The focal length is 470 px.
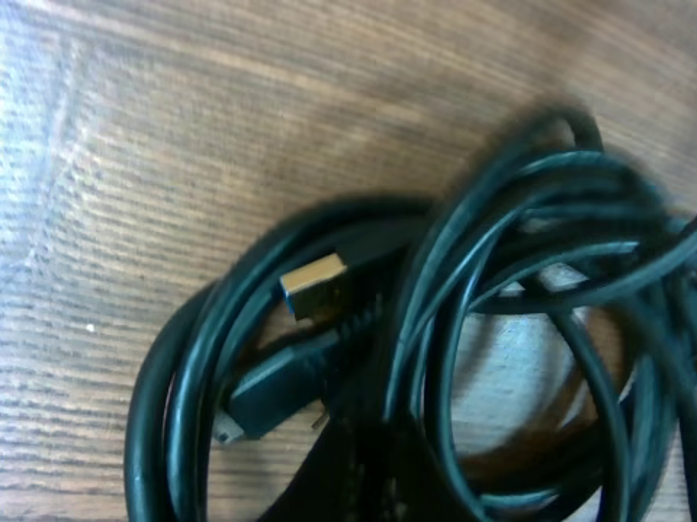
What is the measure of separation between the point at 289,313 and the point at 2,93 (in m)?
0.07

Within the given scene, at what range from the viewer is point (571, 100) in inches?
4.94

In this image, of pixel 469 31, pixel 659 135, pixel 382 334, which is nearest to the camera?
pixel 382 334

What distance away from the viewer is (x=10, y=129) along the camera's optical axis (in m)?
0.09

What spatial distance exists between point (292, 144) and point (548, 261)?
0.06m

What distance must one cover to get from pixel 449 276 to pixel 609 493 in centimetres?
9.3

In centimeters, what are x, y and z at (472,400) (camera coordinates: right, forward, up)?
(3.5, 12.8, -3.9)

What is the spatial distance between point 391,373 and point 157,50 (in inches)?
3.07

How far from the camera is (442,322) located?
9.8 centimetres

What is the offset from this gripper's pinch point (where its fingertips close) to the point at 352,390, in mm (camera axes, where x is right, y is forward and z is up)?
(-4, 11, 5)

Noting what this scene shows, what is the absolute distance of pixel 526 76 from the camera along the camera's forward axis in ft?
0.39

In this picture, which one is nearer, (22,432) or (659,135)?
(22,432)

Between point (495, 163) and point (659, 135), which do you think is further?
point (659, 135)

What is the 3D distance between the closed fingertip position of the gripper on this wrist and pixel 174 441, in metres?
0.04

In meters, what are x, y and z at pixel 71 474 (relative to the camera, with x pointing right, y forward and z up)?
(-0.057, 0.101, -0.045)

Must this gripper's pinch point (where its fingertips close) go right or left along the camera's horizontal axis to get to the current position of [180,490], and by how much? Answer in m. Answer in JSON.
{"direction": "left", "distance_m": 0.039}

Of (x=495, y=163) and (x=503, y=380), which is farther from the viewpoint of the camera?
(x=503, y=380)

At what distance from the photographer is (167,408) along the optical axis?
98mm

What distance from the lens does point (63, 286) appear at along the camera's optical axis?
9.6 cm

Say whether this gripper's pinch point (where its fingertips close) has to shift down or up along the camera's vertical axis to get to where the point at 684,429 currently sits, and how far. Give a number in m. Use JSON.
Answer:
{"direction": "down", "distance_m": 0.018}

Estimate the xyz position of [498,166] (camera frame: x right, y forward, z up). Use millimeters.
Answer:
(32, 99, 20)

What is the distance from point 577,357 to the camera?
0.13m

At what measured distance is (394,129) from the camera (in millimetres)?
111

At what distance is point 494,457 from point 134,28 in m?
0.14

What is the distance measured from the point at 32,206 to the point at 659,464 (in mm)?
180

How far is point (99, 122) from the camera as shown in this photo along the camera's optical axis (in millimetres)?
94

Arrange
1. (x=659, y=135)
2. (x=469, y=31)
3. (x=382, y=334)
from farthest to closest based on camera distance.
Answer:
(x=659, y=135), (x=469, y=31), (x=382, y=334)
